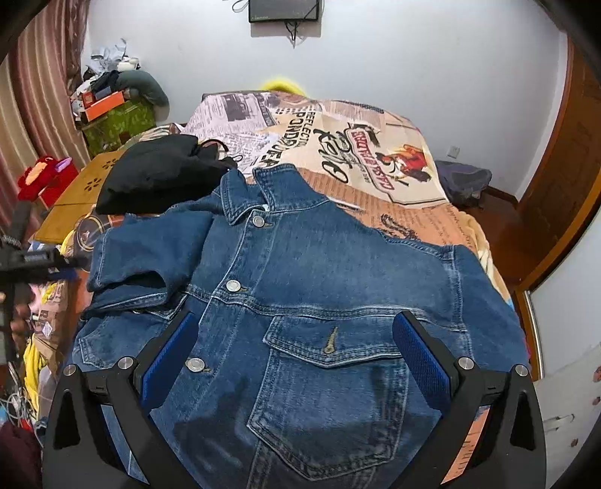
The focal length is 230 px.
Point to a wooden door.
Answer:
[555,196]

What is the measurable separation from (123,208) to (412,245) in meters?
0.48

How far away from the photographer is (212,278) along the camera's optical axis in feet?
0.84

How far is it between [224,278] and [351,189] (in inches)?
10.76

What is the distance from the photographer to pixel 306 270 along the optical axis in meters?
0.27

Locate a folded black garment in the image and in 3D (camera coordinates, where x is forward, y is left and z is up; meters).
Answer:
(157, 173), at (0.321, 0.223, 0.125)

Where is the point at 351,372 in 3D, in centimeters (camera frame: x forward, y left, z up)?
(16.5, -4.7, -9.9)

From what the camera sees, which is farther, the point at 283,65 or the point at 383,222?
the point at 283,65

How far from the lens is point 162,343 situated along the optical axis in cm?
7.7

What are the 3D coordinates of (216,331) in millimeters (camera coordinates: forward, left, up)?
(209, 75, -80)

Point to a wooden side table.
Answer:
(75, 199)

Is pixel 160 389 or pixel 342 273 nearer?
pixel 160 389

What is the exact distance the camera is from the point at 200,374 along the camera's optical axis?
0.17m

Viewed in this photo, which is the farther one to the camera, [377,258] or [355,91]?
[355,91]

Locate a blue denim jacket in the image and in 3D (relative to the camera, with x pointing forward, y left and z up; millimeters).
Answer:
[300, 285], at (252, -8, -39)

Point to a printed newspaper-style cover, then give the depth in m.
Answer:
(338, 143), 0.548 m

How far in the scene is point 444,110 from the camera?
1.07m

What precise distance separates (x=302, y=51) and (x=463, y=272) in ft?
4.65

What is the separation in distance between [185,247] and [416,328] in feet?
0.90

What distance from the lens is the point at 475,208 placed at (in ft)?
4.11

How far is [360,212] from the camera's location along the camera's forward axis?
1.226ft

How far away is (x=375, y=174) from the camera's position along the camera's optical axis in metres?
0.47
